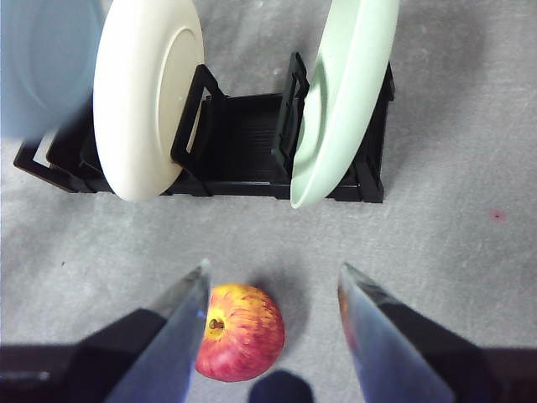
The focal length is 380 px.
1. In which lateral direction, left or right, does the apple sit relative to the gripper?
left
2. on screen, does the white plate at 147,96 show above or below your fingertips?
Above.
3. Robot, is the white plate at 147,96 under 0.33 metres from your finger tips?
Yes.
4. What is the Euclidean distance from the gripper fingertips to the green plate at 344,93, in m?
0.108
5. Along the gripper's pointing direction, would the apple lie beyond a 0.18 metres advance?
No.
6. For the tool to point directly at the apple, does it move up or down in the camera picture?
down
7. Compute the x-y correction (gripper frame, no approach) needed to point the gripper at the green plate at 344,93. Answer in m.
right 0.036, up 0.053
